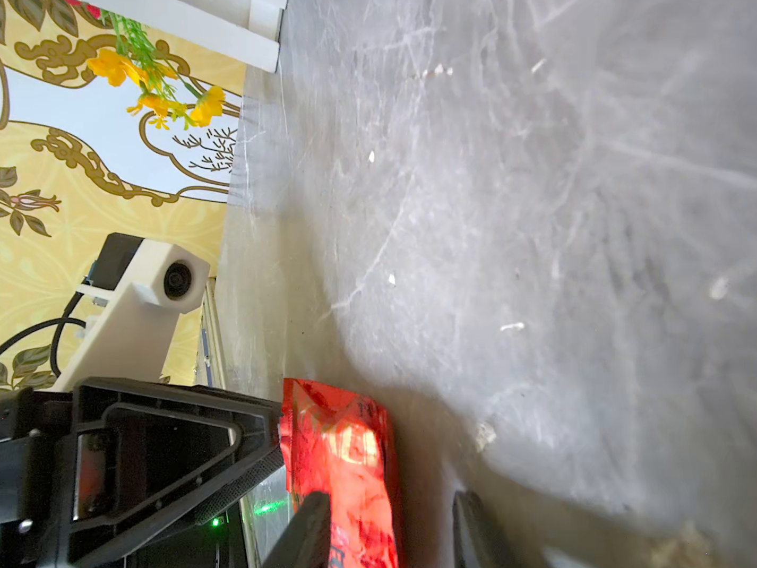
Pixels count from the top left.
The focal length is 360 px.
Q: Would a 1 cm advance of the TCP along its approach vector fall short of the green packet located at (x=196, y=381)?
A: Not visible
